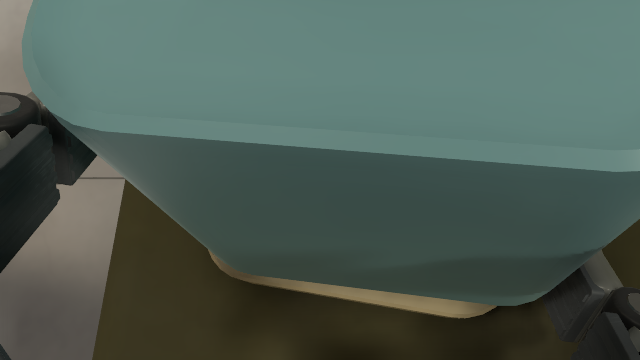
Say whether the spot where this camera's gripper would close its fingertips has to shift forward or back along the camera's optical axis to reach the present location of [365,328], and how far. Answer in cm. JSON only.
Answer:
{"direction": "forward", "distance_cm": 3.0}

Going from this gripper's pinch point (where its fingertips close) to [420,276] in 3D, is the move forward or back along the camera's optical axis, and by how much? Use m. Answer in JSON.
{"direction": "back", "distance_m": 0.029}

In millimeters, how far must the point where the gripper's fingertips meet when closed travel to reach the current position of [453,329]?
75

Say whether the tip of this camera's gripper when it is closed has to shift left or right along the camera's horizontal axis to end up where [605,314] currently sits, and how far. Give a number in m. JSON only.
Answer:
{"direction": "right", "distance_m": 0.060}

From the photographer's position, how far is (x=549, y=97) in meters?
0.060

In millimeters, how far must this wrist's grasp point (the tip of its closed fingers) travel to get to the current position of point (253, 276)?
62

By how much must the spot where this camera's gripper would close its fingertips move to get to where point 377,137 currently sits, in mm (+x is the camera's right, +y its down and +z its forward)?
(-3, 8, -86)

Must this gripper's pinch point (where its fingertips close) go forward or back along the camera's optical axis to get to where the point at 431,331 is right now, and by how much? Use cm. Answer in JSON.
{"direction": "forward", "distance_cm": 2.7}

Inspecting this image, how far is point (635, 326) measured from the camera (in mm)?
127

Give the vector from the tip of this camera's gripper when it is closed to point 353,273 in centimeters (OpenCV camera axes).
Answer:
(-0.1, 3.5, -2.1)

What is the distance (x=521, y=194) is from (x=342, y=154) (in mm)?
23

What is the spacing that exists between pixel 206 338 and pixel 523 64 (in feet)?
0.499

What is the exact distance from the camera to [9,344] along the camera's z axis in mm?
662

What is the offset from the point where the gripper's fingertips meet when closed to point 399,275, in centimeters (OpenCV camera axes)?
(0.9, 3.4, -2.7)

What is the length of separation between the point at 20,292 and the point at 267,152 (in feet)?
2.438

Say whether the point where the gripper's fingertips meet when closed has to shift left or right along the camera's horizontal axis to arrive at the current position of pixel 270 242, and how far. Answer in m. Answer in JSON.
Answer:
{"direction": "left", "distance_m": 0.019}

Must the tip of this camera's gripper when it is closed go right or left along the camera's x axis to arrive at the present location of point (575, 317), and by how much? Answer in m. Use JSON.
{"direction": "right", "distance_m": 0.059}

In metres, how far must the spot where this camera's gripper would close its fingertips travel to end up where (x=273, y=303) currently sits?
0.071

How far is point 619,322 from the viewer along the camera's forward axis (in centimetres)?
12.6

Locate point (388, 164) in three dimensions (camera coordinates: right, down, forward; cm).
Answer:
(0.8, -0.2, 6.2)
